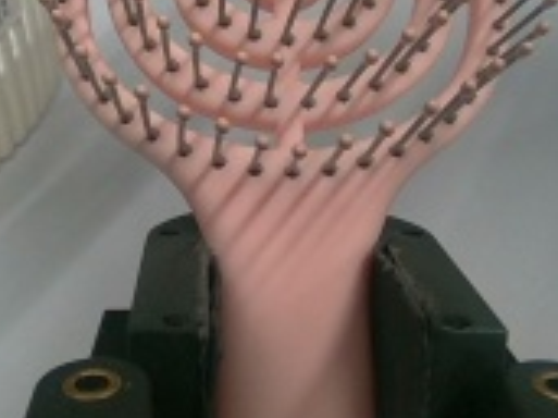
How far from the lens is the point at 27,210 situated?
0.693 ft

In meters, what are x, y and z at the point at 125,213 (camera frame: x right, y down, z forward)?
(-0.047, 0.002, 0.213)

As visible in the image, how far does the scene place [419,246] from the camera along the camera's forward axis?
9.6 cm

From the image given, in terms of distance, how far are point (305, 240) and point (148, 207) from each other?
137 mm

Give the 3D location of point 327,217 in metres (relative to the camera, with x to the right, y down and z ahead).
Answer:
(0.006, 0.001, 0.086)

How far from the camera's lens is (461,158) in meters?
0.239

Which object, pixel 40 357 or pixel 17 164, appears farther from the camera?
pixel 17 164

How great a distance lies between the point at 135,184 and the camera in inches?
8.72

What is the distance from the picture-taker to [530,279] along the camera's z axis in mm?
206

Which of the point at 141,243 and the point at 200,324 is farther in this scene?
the point at 141,243

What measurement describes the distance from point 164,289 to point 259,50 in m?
0.031

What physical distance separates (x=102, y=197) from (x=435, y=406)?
16.0cm

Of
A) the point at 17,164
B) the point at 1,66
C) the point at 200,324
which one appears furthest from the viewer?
the point at 17,164

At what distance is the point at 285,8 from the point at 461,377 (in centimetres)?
4.8

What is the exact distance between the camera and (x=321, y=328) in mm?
88

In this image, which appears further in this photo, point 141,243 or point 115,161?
point 115,161

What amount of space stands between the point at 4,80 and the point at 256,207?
146 millimetres

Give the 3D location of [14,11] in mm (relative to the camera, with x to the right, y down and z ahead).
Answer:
(-75, -56, 196)

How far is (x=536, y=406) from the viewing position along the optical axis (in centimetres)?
6.9

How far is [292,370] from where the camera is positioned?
87 millimetres

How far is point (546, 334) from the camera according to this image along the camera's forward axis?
194 millimetres

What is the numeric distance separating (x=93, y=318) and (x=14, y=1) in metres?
0.091

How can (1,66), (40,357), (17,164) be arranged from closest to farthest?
(40,357)
(1,66)
(17,164)
